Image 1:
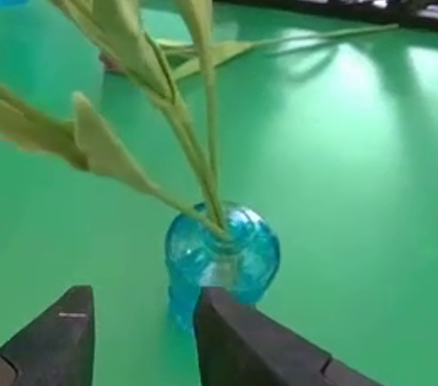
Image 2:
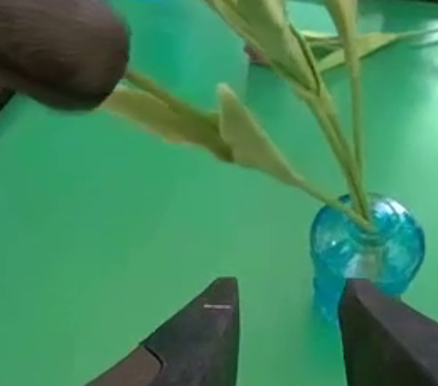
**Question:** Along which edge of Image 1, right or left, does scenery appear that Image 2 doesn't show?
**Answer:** right

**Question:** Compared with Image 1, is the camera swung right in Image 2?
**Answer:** no

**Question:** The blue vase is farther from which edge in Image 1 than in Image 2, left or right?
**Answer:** right

